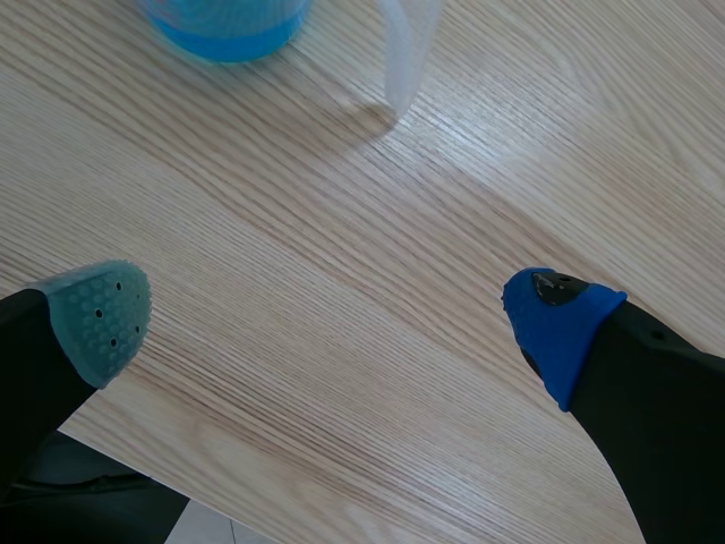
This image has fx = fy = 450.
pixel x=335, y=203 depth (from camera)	21.5 centimetres.
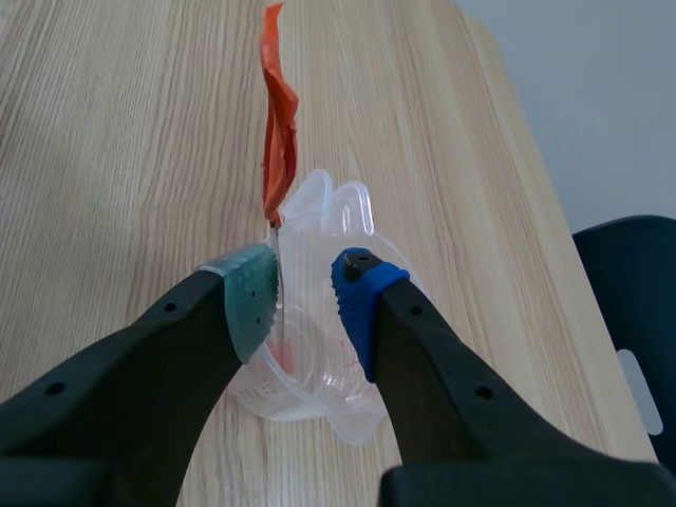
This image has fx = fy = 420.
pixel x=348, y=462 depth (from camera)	24.1 centimetres.
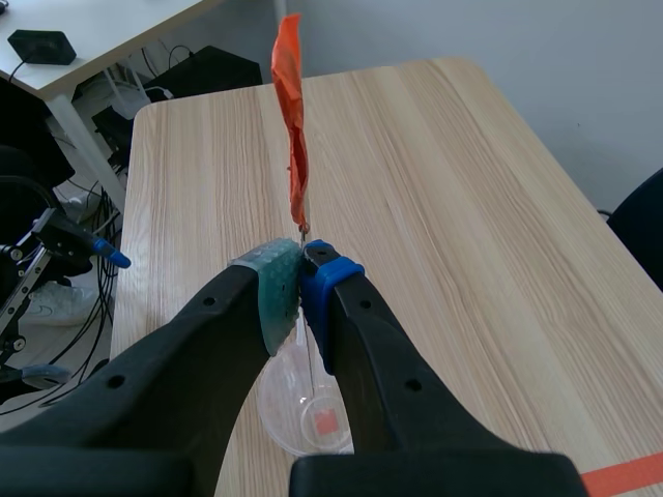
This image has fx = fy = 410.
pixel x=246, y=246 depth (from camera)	50.4 centimetres.
